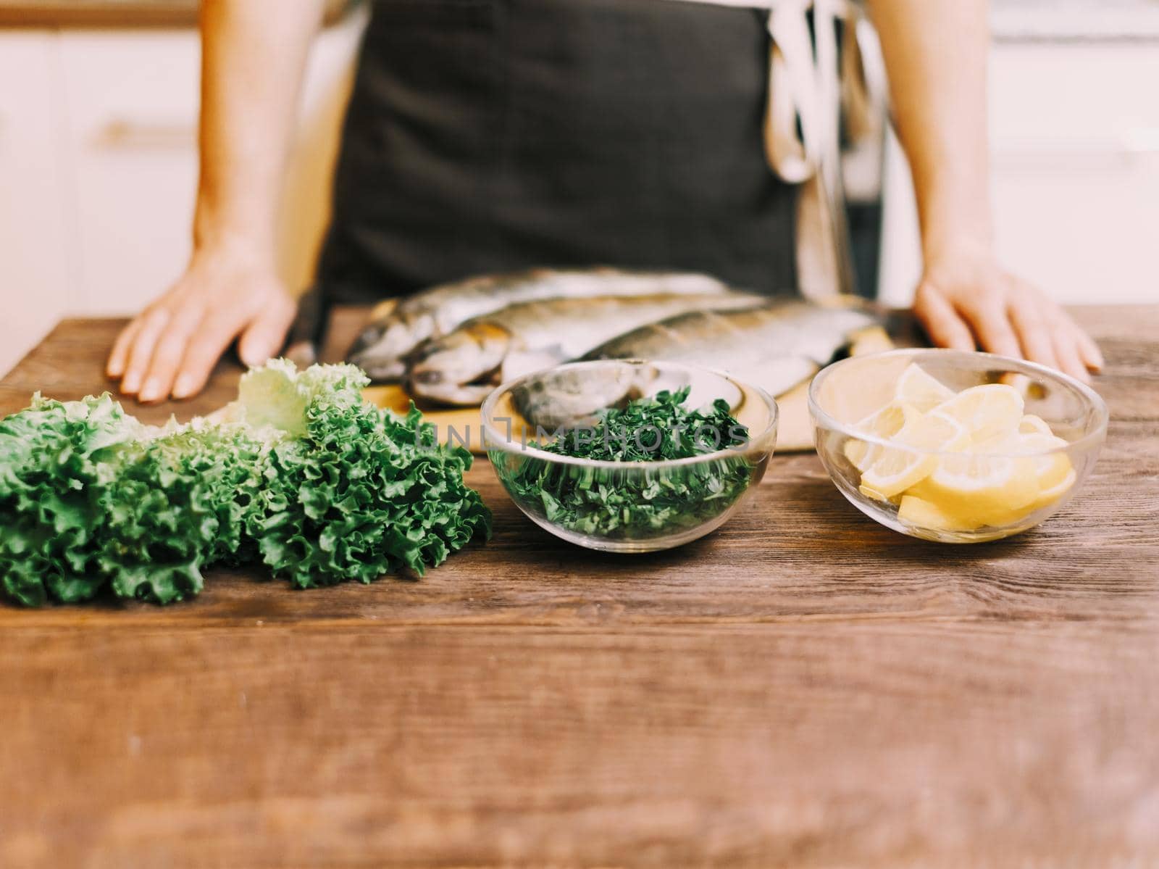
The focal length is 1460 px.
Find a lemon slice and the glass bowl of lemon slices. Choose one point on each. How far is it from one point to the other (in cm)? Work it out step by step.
Lemon slice: at (981, 486), depth ≈ 70.1 cm
Glass bowl of lemon slices: at (955, 440), depth ≈ 72.3 cm
Gap across the image ≈ 2.3 cm
Depth gap = 72.3 - 70.1 = 2.2 cm
Straight-line distance = √(gap across the image² + depth gap²) = √(2.3² + 2.2²) = 3.2 cm
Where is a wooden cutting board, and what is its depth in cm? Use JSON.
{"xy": [469, 419], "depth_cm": 88.9}
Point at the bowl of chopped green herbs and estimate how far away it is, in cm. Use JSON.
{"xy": [629, 450], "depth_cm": 73.1}
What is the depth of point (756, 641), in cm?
66.8
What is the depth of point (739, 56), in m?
1.270
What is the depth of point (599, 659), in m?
0.657
